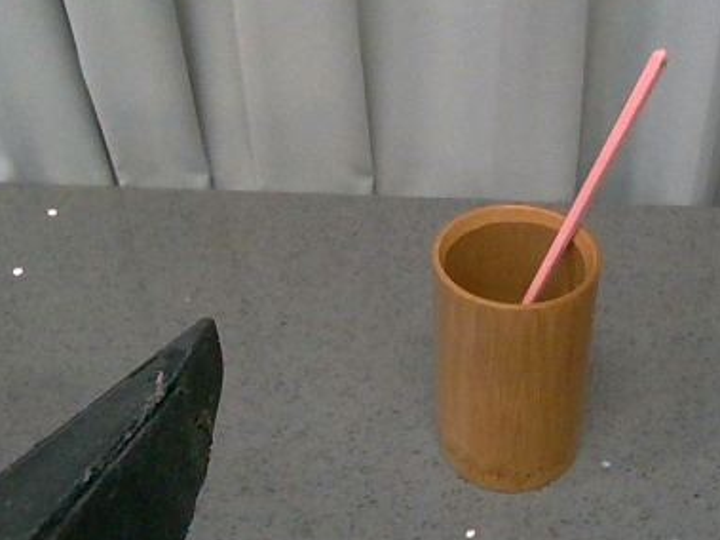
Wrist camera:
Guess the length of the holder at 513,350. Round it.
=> ~15 centimetres
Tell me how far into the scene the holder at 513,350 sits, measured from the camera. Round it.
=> ~34 centimetres
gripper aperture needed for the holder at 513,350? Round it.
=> ~7 centimetres
